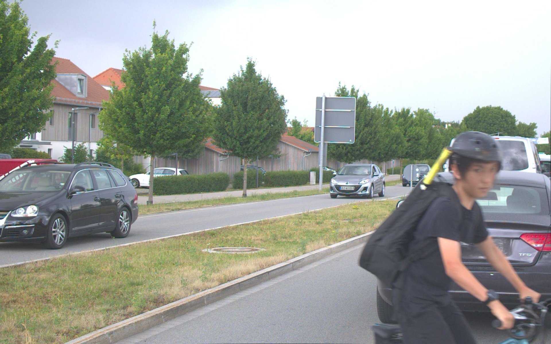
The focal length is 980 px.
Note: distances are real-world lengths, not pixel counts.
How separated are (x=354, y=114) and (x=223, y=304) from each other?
50573mm

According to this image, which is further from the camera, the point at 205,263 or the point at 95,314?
the point at 205,263

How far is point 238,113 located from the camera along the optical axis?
49.8 m

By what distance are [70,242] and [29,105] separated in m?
11.1

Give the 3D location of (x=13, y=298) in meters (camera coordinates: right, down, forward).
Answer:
(-2.65, 1.32, 10.00)

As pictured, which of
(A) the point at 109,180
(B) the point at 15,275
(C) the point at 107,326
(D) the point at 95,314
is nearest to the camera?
(C) the point at 107,326

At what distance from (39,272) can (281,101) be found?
38.5 metres

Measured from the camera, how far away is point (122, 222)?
1842cm

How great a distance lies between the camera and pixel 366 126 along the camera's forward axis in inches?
2820

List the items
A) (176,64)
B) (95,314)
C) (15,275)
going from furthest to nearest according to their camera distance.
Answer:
(176,64) > (15,275) > (95,314)

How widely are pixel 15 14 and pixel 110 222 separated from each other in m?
11.9

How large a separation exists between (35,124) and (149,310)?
19.3 meters

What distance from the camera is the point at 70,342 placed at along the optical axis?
25.8 ft

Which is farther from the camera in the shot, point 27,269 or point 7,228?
point 7,228

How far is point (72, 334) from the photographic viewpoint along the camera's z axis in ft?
26.7

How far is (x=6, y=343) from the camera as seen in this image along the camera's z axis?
7781mm

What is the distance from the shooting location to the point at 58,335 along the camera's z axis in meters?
8.13

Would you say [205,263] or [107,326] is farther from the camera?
[205,263]

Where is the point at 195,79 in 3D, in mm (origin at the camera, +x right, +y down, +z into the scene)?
(-3045, -3464, 38458)

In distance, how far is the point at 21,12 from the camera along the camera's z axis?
28005 millimetres

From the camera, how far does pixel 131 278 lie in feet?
38.6

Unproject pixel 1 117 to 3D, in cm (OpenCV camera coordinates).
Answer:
(-740, -137, 2668)

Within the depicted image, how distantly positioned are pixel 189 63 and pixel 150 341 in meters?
31.2
